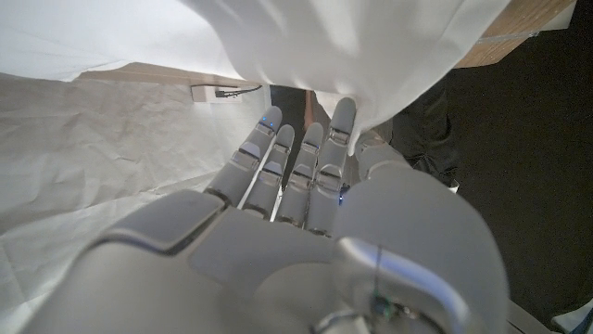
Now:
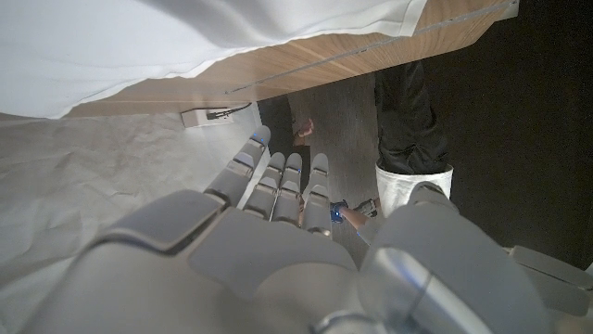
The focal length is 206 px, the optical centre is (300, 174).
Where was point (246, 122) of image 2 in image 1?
[256, 102]
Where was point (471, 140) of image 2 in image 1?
[487, 156]
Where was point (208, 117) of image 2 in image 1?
[217, 94]
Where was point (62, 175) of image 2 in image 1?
[70, 134]
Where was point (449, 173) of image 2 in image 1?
[454, 188]
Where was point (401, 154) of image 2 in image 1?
[408, 161]
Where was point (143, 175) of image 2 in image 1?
[146, 144]
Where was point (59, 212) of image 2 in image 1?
[65, 169]
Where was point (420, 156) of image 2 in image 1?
[426, 166]
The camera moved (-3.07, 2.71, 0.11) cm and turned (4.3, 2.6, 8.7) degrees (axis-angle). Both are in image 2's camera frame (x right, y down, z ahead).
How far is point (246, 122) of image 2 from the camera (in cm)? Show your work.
Match in image 1: (256, 102)
Lens distortion: small
Without the rotation = (256, 102) rotated by (-4.3, -2.6, -8.7) degrees = (238, 126)
Shift in x = 238 - 246 = -8 px, too small to triangulate
Estimated depth ≈ 83.6 cm
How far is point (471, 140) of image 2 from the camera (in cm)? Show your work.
Match in image 1: (487, 156)
Lens distortion: small
Without the rotation = (487, 156) rotated by (-4.3, -2.6, -8.7) degrees = (466, 146)
Shift in y = 146 - 140 = 6 px, too small to triangulate
Estimated depth ≈ 140.0 cm
